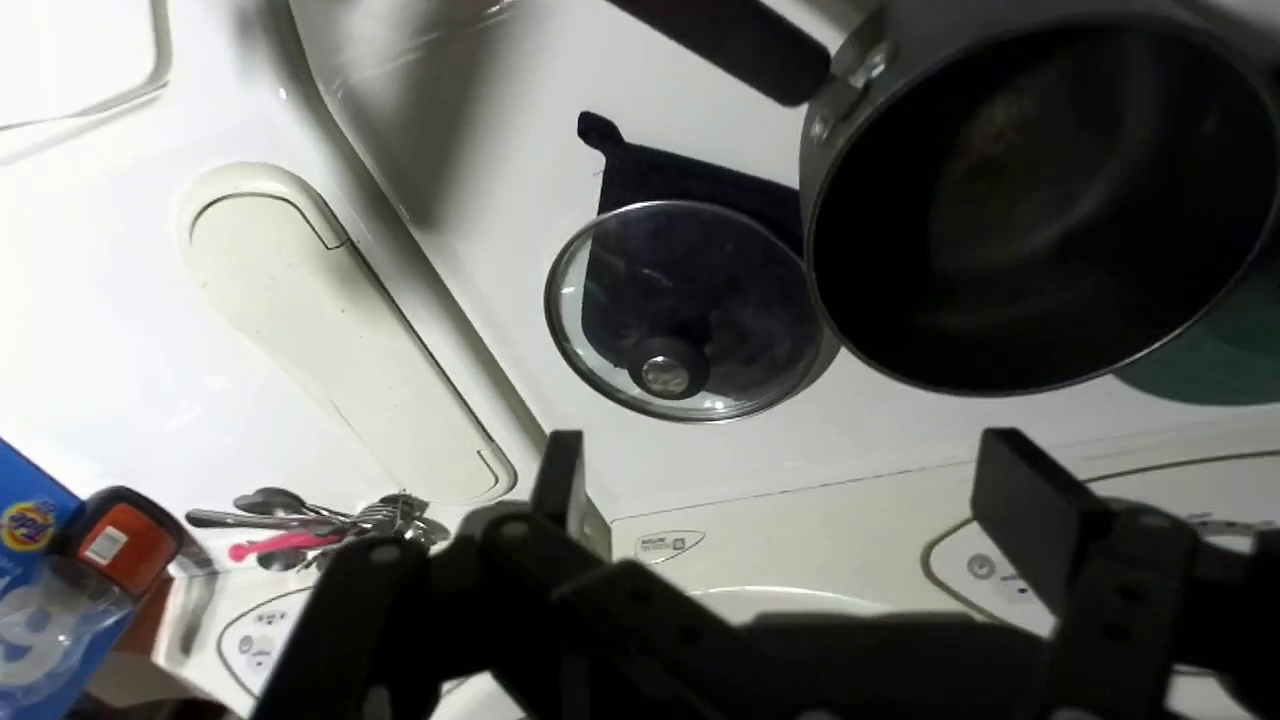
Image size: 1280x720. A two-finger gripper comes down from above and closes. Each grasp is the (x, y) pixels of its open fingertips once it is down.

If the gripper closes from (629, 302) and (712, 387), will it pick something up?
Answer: Yes

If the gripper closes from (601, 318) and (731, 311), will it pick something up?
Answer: No

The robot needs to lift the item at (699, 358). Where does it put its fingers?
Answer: [[616, 339], [726, 354]]

